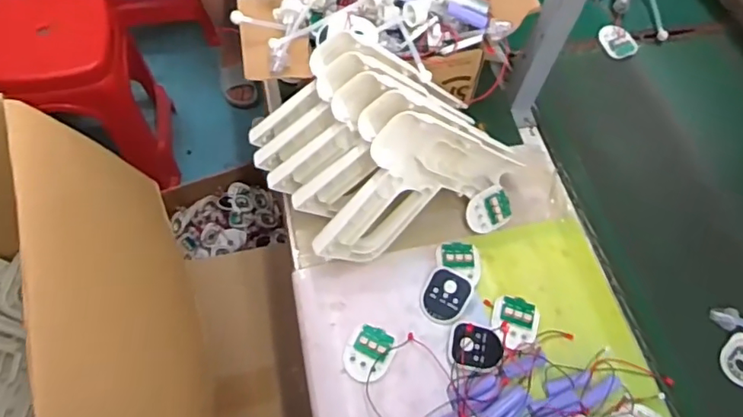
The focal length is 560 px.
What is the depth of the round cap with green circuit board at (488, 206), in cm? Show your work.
Edges: (465, 221), (509, 199)
True size: about 5.6 cm
Size in pixels = sqrt((509 - 465)^2 + (221 - 199)^2) = 49 px
Distance from the camera = focal length * true size / size in pixels = 560 * 5.6 / 49 = 64.0 cm
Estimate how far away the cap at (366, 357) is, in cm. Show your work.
Edges: (381, 328), (355, 380)
True size: about 6.0 cm
Size in pixels = sqrt((381 - 355)^2 + (380 - 328)^2) = 58 px
Distance from the camera = focal length * true size / size in pixels = 560 * 6.0 / 58 = 57.9 cm
